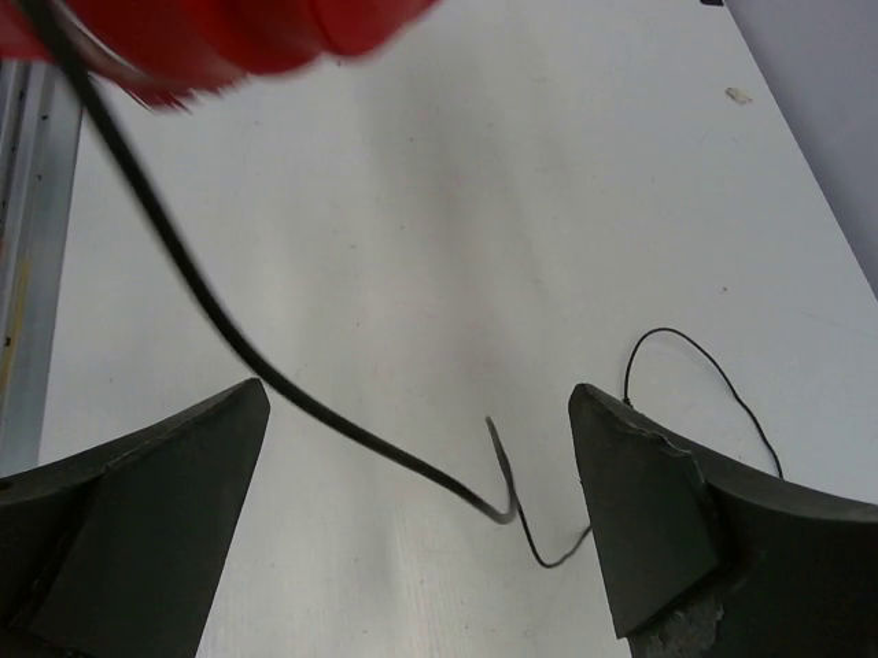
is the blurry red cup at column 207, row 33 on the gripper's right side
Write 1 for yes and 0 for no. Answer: 0
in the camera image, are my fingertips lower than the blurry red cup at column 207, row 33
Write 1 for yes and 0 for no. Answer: 1
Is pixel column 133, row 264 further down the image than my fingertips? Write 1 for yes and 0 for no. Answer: 0
